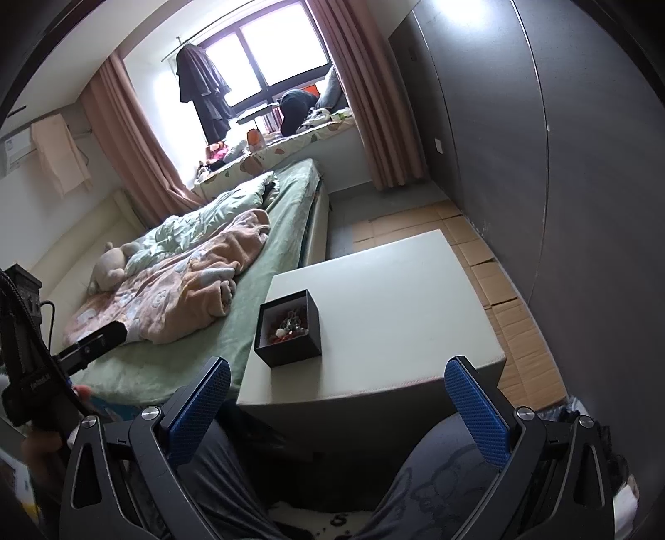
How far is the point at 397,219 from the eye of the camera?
1.535 m

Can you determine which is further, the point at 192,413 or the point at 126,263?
the point at 126,263

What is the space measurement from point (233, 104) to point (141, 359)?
9.423 feet

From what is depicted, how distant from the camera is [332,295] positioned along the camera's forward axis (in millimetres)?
531

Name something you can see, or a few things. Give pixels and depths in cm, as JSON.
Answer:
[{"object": "jewelry", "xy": [291, 329], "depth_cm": 45.5}]

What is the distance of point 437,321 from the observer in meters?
0.387

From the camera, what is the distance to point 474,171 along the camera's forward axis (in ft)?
3.123

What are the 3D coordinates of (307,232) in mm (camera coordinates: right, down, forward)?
(-133, -250, 1167)

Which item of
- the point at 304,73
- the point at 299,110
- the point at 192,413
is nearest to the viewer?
the point at 192,413

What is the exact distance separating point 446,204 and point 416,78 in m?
0.843

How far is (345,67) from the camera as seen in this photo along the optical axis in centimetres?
121.4

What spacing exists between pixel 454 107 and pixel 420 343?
3.570 ft

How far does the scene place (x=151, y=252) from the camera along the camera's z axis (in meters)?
1.195

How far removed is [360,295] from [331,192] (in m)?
1.689

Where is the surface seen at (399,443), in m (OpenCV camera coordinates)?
(0.164, 0.406, 0.556)

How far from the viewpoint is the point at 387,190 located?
190.7cm

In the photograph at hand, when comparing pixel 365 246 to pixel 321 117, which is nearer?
pixel 365 246

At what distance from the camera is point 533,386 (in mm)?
565
